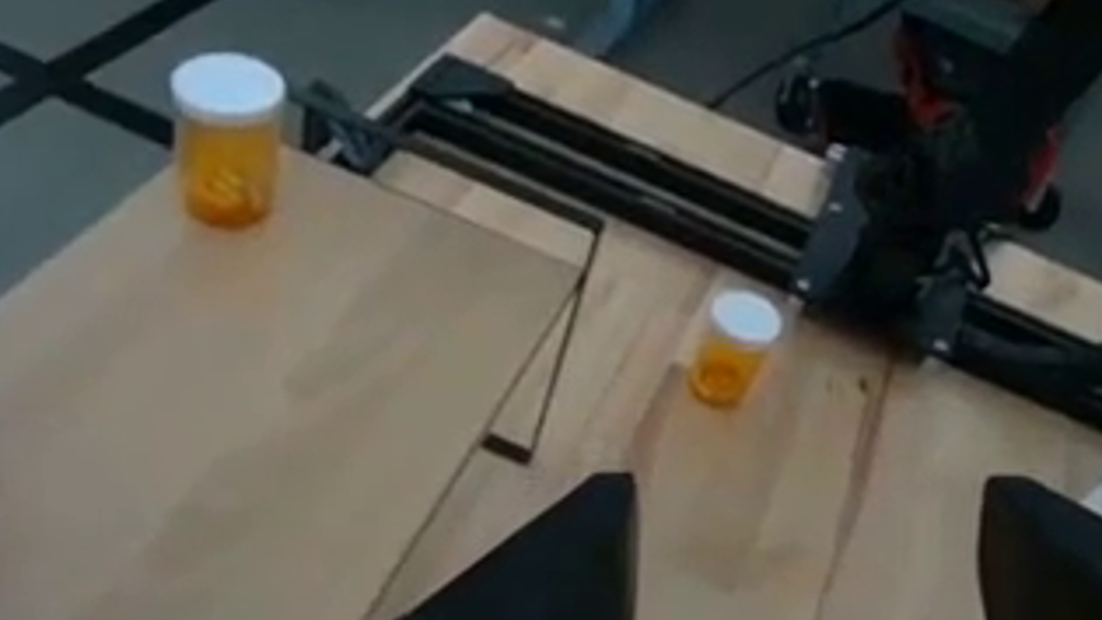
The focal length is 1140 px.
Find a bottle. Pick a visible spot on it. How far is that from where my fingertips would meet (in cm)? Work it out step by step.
Where the fingertips would meet: at (826, 538), depth ≈ 11.0 cm
Bottle: at (229, 85), depth ≈ 48.1 cm
Forward = object depth - fingertip depth = 48.1 - 11.0 = 37.1 cm
Right of the fingertips ≈ -22.0 cm
Down from the fingertips ≈ -12.7 cm
Distance = sqrt(forward^2 + right^2 + down^2) = sqrt(37.1^2 + (-22.0)^2 + (-12.7)^2) = 45.0 cm
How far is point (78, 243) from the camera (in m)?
0.480
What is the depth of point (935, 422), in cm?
78.7
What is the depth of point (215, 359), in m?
0.460
